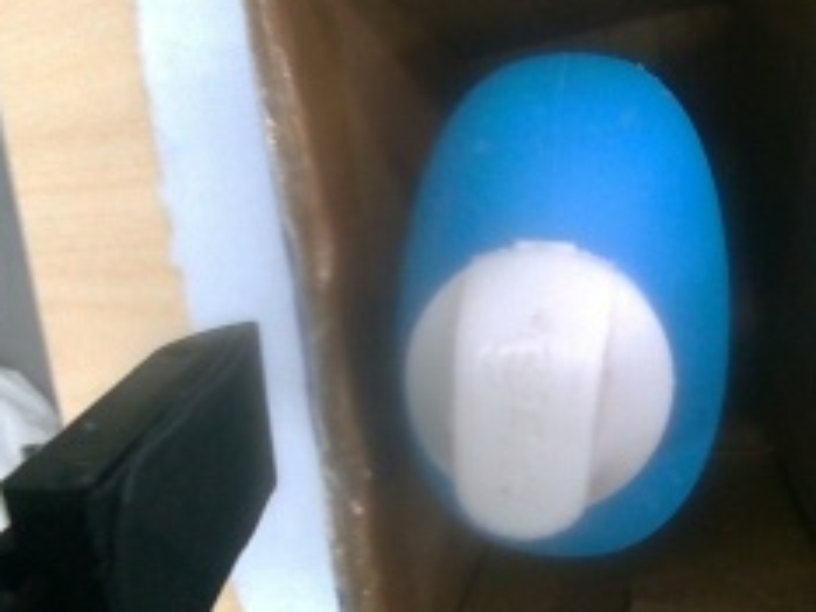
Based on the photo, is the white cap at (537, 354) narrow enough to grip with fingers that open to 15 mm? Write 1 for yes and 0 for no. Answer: 0
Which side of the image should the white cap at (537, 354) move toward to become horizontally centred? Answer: Left.
